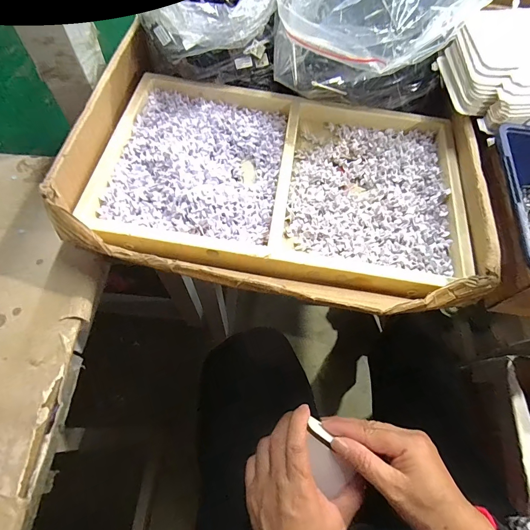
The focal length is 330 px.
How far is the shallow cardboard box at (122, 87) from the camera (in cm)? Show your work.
Edge pixels: (68, 133), (502, 260)
Actual span ≈ 39.9 cm
Span in the image = √((502 − 68)² + (260 − 133)²) = 452 px
Depth = focal length × actual span ÷ span in the image = 330 × 39.9 ÷ 452 = 29.1 cm
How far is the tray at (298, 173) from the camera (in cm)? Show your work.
Edge pixels: (83, 188), (472, 249)
Actual span ≈ 36.2 cm
Span in the image = √((472 − 83)² + (249 − 188)²) = 394 px
Depth = focal length × actual span ÷ span in the image = 330 × 36.2 ÷ 394 = 30.3 cm
